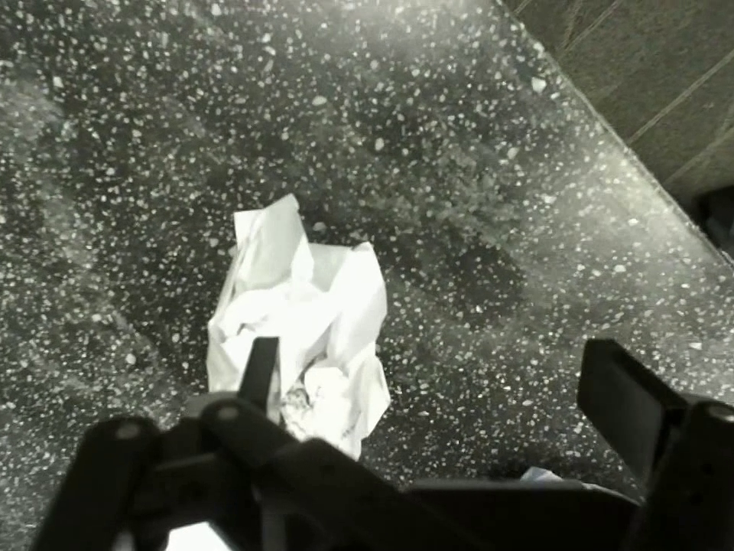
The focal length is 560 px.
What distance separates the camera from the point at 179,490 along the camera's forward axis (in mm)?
108

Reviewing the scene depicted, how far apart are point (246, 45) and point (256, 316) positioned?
101mm

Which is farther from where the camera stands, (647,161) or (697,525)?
(647,161)

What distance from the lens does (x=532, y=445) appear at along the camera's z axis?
260mm

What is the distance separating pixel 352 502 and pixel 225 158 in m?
0.165

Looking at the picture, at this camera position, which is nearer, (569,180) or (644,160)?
(569,180)

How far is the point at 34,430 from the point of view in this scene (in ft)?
0.881

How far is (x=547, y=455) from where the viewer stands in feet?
0.857

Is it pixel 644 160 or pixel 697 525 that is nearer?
pixel 697 525

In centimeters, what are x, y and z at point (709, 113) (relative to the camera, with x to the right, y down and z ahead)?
(59.5, -28.2, 102.7)

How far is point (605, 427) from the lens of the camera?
151mm

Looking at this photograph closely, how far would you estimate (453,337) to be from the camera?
24.1 cm

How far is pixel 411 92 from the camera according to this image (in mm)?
206

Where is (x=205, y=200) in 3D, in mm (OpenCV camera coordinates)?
(-66, -30, 223)

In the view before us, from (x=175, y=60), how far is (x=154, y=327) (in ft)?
0.372

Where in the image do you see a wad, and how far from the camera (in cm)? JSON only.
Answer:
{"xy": [309, 306], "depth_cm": 17.5}

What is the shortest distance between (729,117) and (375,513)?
1178 millimetres

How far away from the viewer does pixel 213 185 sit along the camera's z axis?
0.220 m
